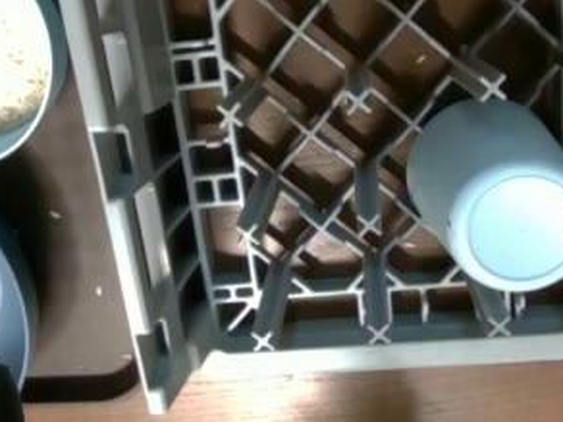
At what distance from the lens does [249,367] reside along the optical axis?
0.374m

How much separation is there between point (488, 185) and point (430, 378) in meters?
0.196

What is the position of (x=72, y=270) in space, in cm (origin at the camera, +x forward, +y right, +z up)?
(39.5, -13.0, -3.7)

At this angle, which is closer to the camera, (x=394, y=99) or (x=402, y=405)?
(x=394, y=99)

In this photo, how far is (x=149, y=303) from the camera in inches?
11.46

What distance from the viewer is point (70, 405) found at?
0.422 m

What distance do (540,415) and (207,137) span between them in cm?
27.2

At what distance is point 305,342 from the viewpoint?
1.217ft

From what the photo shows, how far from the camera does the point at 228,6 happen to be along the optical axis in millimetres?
318

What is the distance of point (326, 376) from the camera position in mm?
405

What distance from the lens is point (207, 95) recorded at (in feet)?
1.124

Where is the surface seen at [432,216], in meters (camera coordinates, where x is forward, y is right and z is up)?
(0.274, 0.067, -0.002)

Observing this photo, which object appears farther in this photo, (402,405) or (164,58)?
(402,405)

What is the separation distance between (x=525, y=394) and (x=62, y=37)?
343mm

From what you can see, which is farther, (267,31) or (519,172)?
(267,31)

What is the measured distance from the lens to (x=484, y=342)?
0.349 metres

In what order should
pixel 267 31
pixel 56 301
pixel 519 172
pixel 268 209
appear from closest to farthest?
pixel 519 172 < pixel 268 209 < pixel 267 31 < pixel 56 301

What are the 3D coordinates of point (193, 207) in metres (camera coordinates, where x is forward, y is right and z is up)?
(0.354, -0.049, 0.002)

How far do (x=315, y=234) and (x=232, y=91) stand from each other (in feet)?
0.311

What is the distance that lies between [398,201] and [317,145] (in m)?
0.055

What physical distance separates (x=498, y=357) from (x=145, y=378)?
0.193 m

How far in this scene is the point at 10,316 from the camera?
0.397 meters

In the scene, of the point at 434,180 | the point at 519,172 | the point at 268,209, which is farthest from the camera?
the point at 268,209
